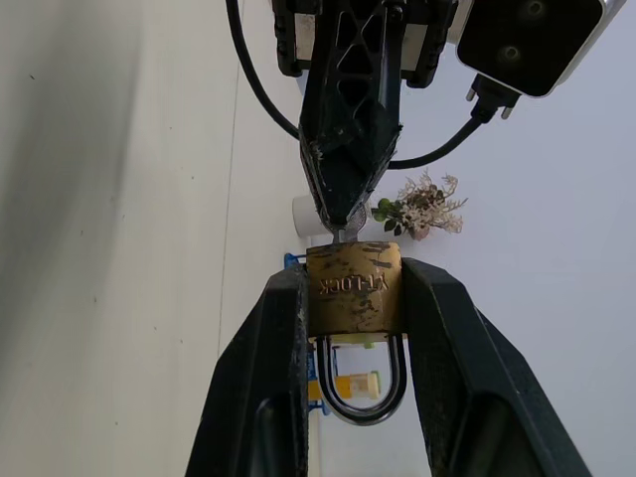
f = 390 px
As far as I can tell, the spot at <34, 181> is 18.7 centimeters from the camera.
When the spot at <346, 417> and the spot at <24, 75> are compared by camera distance, the farther is the spot at <24, 75>.
The scene depth at the spot at <101, 381> is 21.2 centimeters.
Relative to the camera, the spot at <316, 188> sits at a depth of 11.0 centimeters.
The distance separating the spot at <24, 75> and the spot at <316, 188> is roughly 17.6 centimeters.
Looking through the camera, the spot at <436, 24> is about 13.1 centimeters away.
The distance between the lens and the spot at <215, 274> is 36.4 centimeters.
The spot at <101, 381> lies at a distance from the spot at <346, 417> of about 17.6 centimeters.
